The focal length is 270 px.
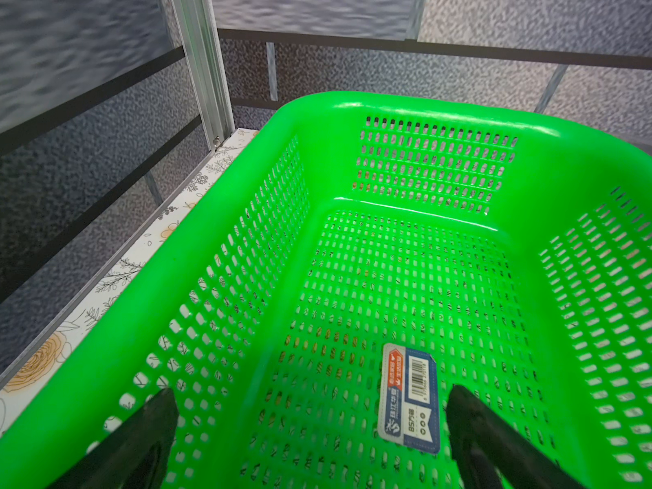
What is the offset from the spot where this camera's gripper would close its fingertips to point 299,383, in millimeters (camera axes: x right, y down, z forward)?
(-12, 35, 82)

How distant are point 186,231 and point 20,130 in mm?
189

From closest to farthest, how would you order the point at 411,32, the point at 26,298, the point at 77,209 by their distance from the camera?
the point at 26,298, the point at 77,209, the point at 411,32

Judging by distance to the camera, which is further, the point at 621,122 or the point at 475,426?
the point at 621,122

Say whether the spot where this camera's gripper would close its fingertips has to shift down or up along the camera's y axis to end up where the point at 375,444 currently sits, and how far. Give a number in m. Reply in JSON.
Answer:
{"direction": "down", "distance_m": 0.057}

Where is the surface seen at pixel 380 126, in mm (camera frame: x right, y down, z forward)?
(46, -95, 240)

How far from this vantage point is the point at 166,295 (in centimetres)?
11.7

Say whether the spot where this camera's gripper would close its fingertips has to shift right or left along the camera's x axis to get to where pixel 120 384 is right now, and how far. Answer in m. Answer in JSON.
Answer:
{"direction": "left", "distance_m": 0.069}

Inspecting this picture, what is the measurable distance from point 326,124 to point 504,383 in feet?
0.74

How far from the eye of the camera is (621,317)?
16.9 centimetres

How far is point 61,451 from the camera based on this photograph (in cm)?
7.8

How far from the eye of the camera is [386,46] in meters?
0.34

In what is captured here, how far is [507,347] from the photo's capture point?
0.20 metres

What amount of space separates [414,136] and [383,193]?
0.186 ft

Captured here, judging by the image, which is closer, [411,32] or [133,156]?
[133,156]

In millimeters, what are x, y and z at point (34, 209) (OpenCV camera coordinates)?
(-244, -28, 213)

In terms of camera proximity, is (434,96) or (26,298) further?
(434,96)

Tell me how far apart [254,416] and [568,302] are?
22.2cm

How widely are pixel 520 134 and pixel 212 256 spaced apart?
23.5 cm

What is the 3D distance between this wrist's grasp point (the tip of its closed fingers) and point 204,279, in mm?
80

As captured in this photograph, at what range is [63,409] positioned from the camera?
82 mm

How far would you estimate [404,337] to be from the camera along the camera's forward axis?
0.665 feet

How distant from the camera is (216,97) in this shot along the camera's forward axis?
1.299 feet

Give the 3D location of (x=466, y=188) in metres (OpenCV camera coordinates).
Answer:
(0.124, -0.047, 0.254)

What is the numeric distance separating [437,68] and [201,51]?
30.3 centimetres

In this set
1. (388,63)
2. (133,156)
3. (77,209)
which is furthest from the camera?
(388,63)

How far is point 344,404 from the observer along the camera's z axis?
17.2cm
